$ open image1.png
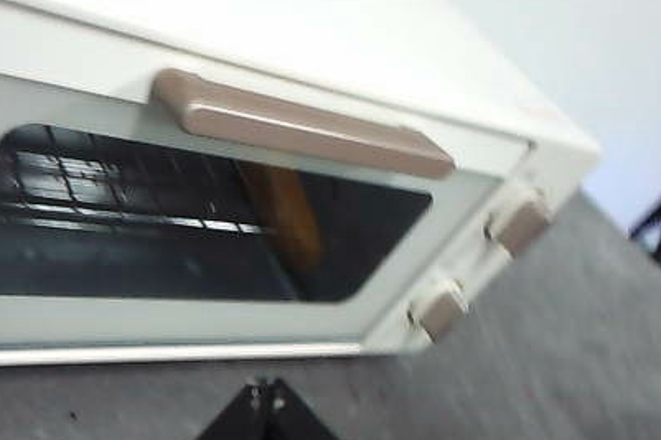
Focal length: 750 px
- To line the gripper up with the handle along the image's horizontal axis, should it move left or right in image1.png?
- Left.
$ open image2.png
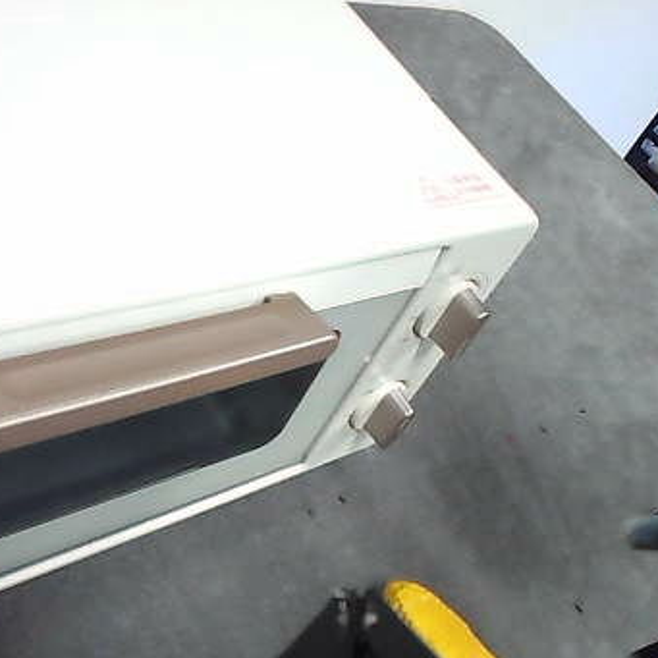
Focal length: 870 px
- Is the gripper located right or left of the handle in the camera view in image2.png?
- Right.
